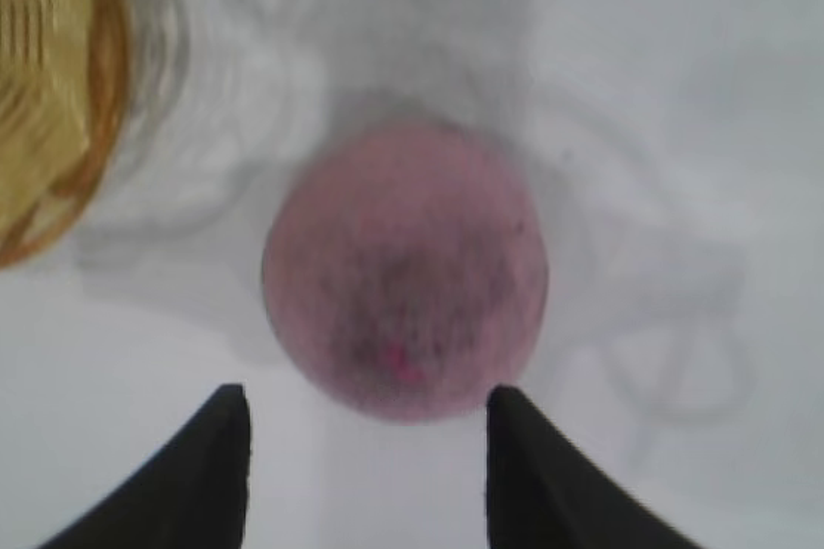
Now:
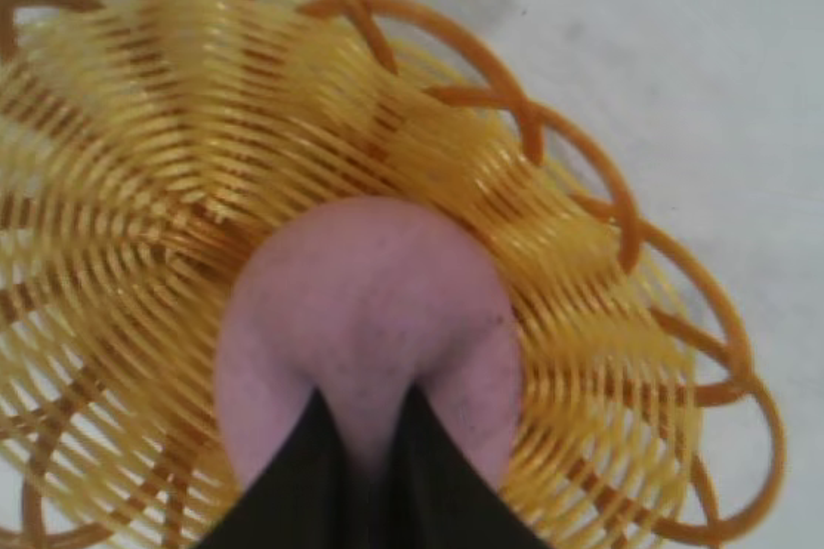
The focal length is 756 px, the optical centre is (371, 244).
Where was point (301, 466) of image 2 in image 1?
on the gripper
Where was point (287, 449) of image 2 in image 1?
on the gripper
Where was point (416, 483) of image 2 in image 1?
on the gripper
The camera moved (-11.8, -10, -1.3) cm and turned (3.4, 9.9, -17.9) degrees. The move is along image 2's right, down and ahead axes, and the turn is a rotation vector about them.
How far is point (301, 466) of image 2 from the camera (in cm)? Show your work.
Same point in image 1: it moves with the camera, so can't triangulate
Depth by eye ≈ 9.3 cm
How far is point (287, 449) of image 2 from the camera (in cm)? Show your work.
Same point in image 1: it moves with the camera, so can't triangulate
Depth by eye ≈ 9.8 cm
